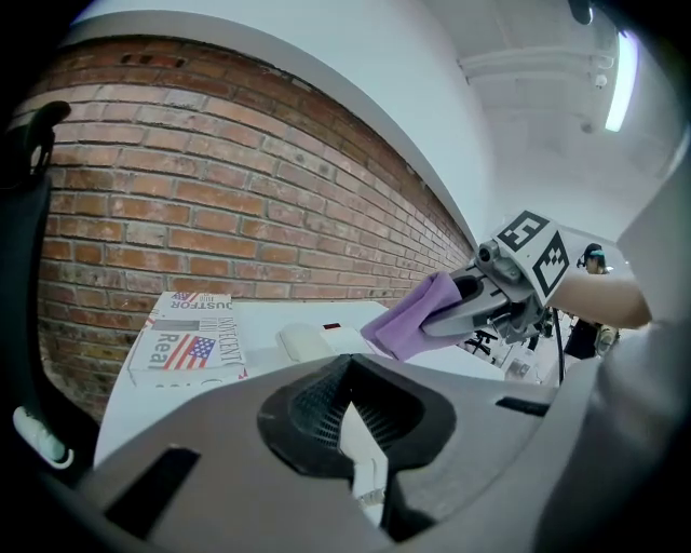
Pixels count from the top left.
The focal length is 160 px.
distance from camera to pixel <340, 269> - 25 inches
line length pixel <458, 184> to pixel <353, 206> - 30 inches
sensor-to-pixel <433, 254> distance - 45 inches
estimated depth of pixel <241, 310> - 15 inches
